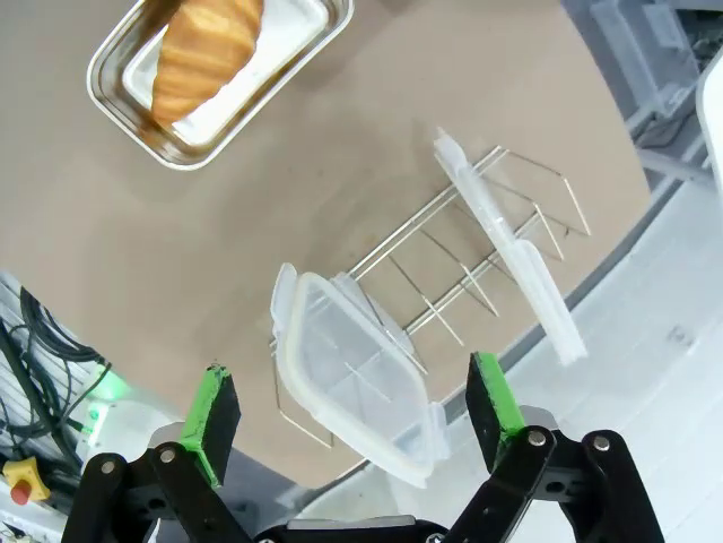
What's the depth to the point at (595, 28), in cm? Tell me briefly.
Its depth is about 119.3cm.
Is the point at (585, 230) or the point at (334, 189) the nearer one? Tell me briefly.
The point at (334, 189), I think.
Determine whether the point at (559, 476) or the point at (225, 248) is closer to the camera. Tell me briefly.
The point at (559, 476) is in front.
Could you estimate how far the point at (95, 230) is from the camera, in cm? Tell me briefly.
Roughly 32.1cm.
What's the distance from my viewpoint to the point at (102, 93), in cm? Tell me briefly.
About 27.9cm.
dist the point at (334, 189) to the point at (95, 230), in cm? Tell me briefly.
My estimate is 22.8cm.
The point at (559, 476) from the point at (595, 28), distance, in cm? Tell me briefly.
Looks like 171.6cm.
